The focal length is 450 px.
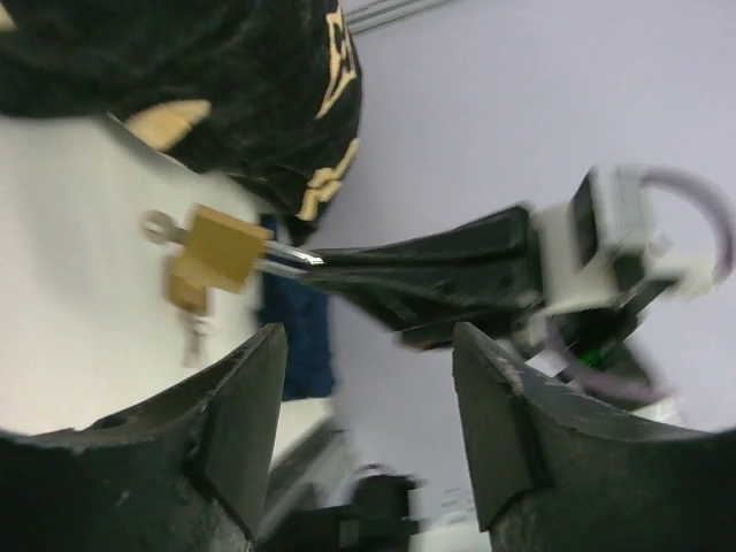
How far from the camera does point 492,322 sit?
9.95 inches

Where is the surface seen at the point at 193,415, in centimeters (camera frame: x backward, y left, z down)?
(-7.7, 3.1, 2.4)

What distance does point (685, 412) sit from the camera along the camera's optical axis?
0.68 m

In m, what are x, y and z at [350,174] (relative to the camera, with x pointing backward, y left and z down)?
(-0.841, 0.047, -0.189)

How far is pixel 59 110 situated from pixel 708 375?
0.85 meters

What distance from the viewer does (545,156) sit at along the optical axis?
77.5cm

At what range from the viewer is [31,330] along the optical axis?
272 mm

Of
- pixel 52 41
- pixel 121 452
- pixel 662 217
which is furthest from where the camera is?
pixel 662 217

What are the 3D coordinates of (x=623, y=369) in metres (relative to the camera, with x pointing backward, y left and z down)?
(-0.313, -0.175, 0.066)

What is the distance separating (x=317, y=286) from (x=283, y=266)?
2.4 centimetres

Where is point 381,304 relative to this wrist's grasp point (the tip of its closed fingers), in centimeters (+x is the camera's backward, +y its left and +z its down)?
(-12.3, -0.6, -0.2)

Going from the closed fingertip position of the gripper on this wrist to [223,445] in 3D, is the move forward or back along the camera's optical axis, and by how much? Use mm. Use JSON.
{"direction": "back", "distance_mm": 64}

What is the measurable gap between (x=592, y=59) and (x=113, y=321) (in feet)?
2.70

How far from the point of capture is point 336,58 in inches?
18.67

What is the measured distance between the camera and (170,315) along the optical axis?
411 millimetres

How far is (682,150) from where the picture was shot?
730 mm

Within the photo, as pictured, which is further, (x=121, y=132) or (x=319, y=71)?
(x=319, y=71)

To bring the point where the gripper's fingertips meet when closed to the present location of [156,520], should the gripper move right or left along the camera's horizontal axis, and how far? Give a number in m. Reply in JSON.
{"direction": "left", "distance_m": 0.028}

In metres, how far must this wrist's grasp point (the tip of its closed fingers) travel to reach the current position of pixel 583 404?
0.08

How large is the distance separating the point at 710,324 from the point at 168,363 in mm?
746

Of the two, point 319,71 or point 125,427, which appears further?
point 319,71

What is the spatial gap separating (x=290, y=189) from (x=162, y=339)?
27.9cm

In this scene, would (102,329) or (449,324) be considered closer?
(449,324)

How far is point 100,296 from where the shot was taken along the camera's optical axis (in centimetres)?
33.3

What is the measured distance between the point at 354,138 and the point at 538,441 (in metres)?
0.64

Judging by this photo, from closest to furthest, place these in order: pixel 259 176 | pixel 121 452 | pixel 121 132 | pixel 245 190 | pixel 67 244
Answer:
pixel 121 452, pixel 67 244, pixel 121 132, pixel 259 176, pixel 245 190

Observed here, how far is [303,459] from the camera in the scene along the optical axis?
629 millimetres
